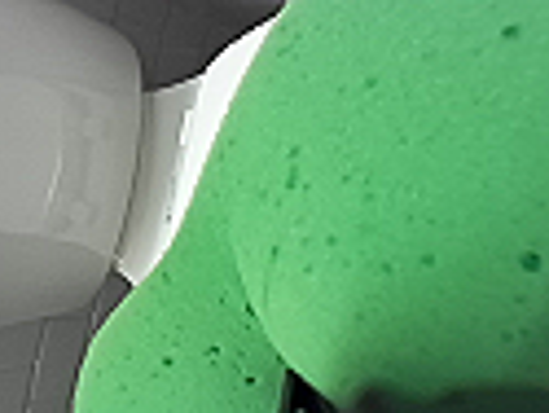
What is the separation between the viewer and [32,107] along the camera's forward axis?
0.340 metres

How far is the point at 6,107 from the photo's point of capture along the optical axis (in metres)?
0.325

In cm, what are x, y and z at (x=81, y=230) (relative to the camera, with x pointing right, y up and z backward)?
(-20.7, -2.6, -39.8)

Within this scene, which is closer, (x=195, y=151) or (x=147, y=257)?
(x=195, y=151)

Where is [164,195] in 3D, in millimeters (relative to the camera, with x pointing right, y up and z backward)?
(-120, 12, -412)

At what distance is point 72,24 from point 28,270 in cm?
25.2

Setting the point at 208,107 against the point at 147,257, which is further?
the point at 147,257

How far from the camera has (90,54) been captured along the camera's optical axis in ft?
1.237

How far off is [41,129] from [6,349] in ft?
1.391

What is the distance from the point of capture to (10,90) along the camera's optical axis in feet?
1.069

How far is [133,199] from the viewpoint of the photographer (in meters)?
0.437

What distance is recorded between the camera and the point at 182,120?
15.92 inches

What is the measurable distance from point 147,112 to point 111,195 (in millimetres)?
104

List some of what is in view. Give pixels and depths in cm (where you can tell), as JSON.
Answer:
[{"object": "sponge", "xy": [423, 199]}, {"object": "white lid", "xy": [164, 164], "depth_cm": 41.4}]

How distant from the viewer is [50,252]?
38.4 cm

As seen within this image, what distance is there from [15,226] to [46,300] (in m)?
0.105

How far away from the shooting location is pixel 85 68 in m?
0.373
